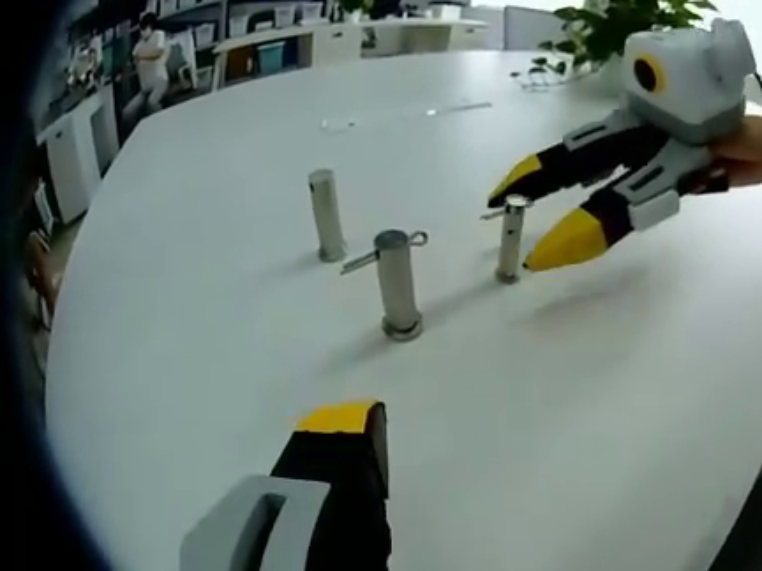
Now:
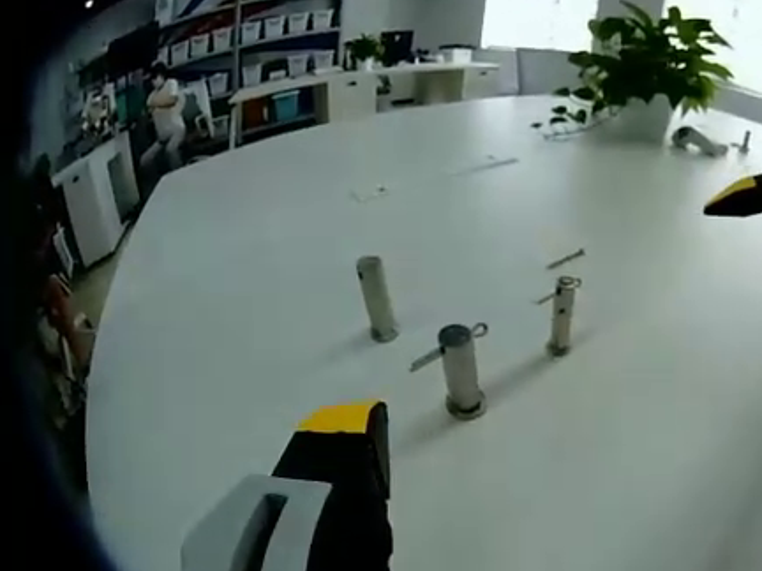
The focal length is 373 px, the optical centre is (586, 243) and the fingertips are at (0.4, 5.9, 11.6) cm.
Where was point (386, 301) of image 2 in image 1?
[335, 217]
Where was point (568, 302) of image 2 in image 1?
[518, 222]
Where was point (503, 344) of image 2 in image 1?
[449, 269]
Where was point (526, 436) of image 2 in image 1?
[463, 362]
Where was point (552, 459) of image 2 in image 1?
[488, 388]
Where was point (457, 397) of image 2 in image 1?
[393, 315]
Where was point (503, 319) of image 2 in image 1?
[453, 245]
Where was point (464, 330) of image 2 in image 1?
[402, 235]
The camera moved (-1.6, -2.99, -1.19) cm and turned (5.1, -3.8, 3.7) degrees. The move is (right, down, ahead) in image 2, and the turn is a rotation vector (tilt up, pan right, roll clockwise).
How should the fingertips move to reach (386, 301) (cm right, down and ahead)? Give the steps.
Match in image 1: (335, 217)
Lens distortion: too large to triangulate
Depth by eye ~ 24.4 cm
Right of the camera ~ -14.7 cm
Down from the camera ~ 4.3 cm
Offset = (right, down, depth) - fingertips = (-14.7, 4.3, 24.4) - (0.4, 5.9, 11.6) = (-15.1, -1.6, 12.8) cm
Between the fingers? no
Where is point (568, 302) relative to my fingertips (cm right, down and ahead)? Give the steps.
Match in image 1: (518, 222)
Lens distortion: small
With the camera's turn undone = (518, 222) rotated by (-5.1, 3.8, -3.7) degrees = (543, 259)
Disparity in y = 259 - 302 = -43 px
Pixels from centre = 259 - 243 = 16 px
Depth = (focal length * move down - pixels from centre * move ahead) / disparity = (373 * (-2.99) - 16 * (-1.19)) / (-43) = (-1115.27 - (-19.04)) / (-43) = -1096.23 / (-43) = 25.5 cm
Right of the camera = (x - centre x) * depth / focal length = (568 - 586) * 25.5 / 373 = -1.2 cm
Down from the camera = (y - centre y) * depth / focal length = (302 - 243) * 25.5 / 373 = 4.0 cm
Offset = (right, down, depth) - fingertips = (-1.2, 4.0, 25.5) - (0.4, 5.9, 11.6) = (-1.6, -1.9, 13.9) cm
Between the fingers? no
